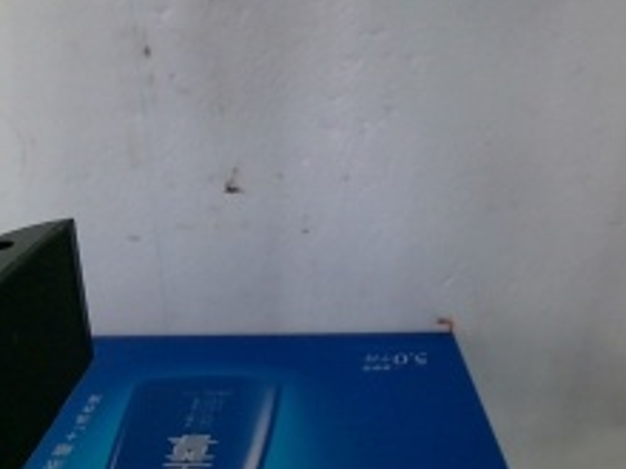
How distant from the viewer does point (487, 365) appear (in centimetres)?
33.9

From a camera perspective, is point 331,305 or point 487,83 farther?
point 331,305

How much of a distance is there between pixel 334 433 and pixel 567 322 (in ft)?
0.51

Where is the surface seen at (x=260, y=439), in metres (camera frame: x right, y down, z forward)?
(-0.021, 0.082, 0.249)

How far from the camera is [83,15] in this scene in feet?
0.93

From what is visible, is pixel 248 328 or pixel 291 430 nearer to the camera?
pixel 291 430

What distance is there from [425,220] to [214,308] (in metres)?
0.12

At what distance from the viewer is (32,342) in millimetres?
84

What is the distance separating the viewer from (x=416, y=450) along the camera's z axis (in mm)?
242

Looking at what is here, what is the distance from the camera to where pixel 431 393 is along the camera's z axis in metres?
0.28

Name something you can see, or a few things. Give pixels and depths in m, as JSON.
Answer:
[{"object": "blue carton", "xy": [291, 459], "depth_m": 0.238}]

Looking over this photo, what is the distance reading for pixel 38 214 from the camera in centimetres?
31.4

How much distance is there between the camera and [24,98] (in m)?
0.29

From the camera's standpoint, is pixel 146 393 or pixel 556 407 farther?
pixel 556 407

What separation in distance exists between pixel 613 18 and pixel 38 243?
0.28 metres

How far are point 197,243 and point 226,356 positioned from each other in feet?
0.20

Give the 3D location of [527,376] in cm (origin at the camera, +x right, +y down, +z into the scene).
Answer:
(12.0, 7.9, 34.2)

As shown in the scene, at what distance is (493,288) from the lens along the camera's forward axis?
0.33 m
